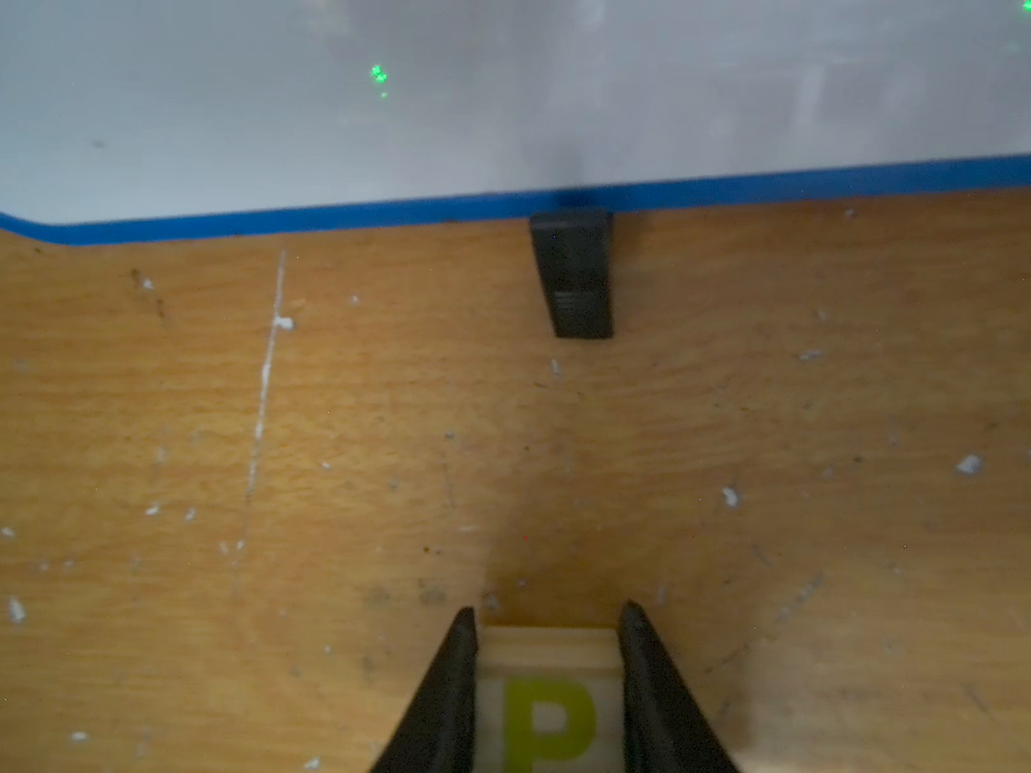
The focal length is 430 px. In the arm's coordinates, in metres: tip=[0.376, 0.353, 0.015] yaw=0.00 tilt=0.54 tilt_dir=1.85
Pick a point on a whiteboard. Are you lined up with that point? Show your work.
Whiteboard: pixel (140, 119)
Where the gripper would land: (535, 632)
Error right in the image ≈ -0.080 m
Error up in the image ≈ 0.101 m
Image right, in the arm's axes = (cos(yaw), sin(yaw)) = (cos(0.00), sin(0.00)) = (1.000, 0.000)
Image up, in the arm's axes = (-sin(yaw), cos(yaw)) = (0.000, 1.000)
Move = error right × image right + error up × image up = -0.080 × (1.000, 0.000) + 0.101 × (0.000, 1.000) = (-0.080, 0.101) m
Target = tip + move = (0.376, 0.353) + (-0.080, 0.101) = (0.296, 0.454) m
Length of the move = √((-0.080)² + 0.101²) = 0.129 m
Lined up (within 0.02 m)? 0.129 ≥ 0.02, so no
